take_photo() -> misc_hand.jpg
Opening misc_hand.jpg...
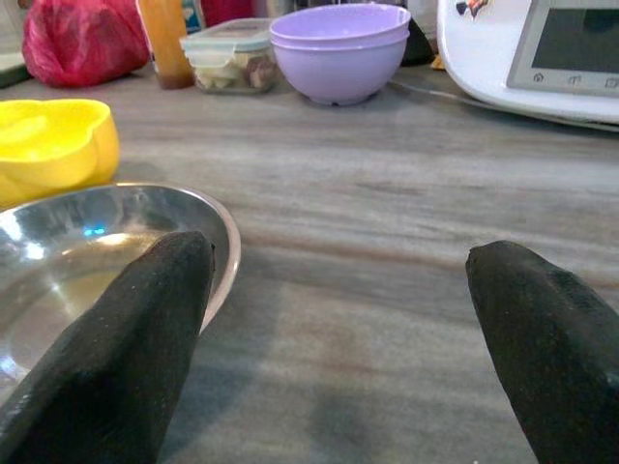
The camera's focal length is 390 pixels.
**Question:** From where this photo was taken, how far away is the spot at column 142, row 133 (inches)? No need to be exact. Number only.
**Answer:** 15

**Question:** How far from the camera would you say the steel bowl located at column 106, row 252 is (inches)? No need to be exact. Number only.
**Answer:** 9

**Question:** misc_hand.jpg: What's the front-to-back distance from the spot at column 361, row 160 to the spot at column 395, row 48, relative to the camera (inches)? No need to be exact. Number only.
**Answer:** 2

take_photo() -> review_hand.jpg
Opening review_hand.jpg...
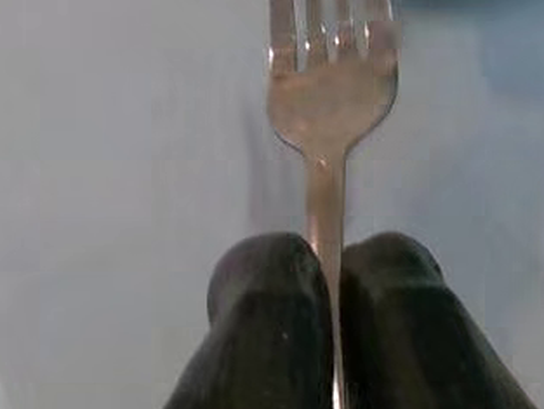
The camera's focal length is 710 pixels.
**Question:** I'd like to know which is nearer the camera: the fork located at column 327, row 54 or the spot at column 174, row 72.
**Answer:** fork located at column 327, row 54

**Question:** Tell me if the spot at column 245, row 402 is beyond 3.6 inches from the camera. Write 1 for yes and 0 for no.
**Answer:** 0

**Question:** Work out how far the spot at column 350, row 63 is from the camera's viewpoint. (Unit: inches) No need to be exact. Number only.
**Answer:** 5

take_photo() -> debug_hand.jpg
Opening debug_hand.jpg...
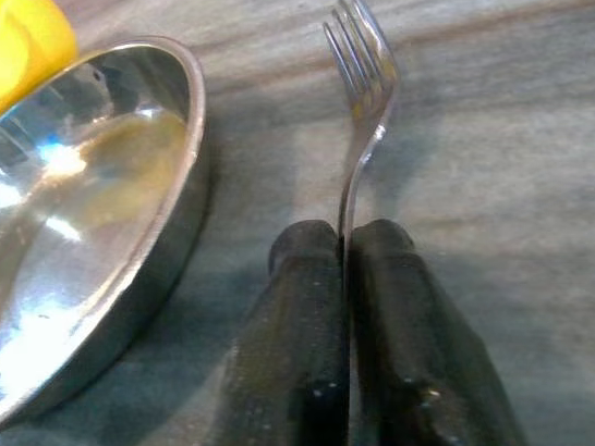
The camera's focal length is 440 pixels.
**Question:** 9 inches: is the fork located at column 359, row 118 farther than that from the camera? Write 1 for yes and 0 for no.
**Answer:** 0

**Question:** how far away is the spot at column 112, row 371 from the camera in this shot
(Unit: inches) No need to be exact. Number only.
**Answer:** 5

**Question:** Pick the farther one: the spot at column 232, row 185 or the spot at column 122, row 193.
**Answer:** spot at column 122, row 193

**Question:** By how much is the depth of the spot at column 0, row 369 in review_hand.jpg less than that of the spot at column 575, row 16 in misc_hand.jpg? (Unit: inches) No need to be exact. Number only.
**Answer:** 7

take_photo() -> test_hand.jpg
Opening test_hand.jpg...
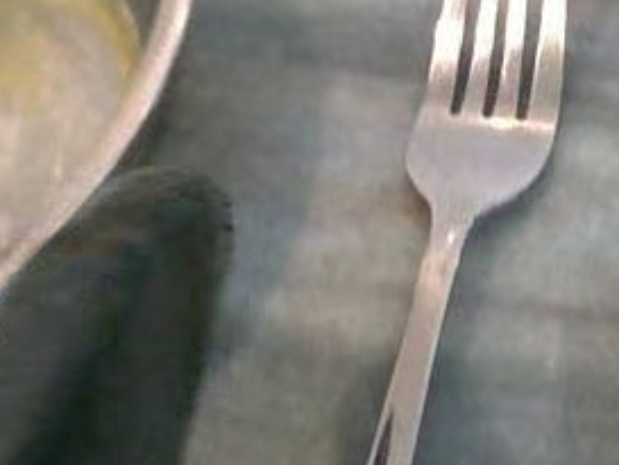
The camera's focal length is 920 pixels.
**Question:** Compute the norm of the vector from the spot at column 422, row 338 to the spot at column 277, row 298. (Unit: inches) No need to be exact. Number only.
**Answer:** 1

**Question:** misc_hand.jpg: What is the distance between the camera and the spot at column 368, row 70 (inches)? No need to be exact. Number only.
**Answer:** 14

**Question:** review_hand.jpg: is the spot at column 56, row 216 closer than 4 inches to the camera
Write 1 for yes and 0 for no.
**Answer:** 0

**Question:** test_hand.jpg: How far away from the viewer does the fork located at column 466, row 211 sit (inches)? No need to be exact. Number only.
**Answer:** 5

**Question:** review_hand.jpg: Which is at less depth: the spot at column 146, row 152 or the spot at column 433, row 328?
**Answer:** spot at column 433, row 328

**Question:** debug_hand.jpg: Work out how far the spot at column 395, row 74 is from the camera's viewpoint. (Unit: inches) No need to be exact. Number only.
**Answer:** 5

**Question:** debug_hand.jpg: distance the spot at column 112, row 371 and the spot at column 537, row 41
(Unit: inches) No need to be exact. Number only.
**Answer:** 6

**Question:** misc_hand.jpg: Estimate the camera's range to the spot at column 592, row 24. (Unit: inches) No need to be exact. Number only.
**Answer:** 12

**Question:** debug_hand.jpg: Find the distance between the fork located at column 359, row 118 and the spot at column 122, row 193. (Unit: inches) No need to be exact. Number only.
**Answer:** 4

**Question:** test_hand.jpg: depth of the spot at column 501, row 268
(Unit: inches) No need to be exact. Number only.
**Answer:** 5

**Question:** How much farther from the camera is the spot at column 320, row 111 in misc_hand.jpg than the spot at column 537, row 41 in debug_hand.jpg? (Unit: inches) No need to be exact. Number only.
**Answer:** 11

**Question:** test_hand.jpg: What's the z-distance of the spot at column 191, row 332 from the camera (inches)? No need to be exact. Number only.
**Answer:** 4

